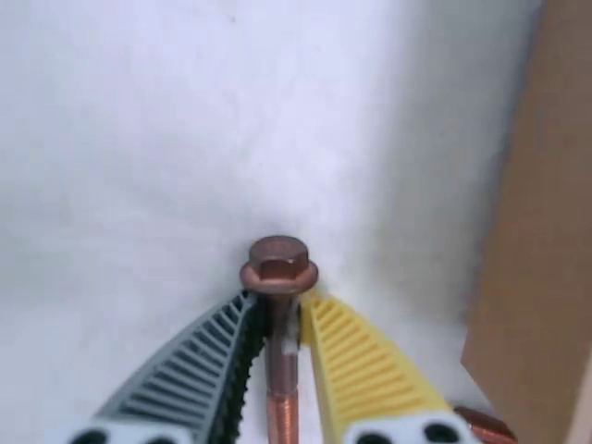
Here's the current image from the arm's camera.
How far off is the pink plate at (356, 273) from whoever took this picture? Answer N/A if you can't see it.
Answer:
N/A
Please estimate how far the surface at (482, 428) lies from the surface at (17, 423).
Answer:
roughly 17.2 centimeters
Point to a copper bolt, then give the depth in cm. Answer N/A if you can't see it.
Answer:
(278, 268), 11.4 centimeters
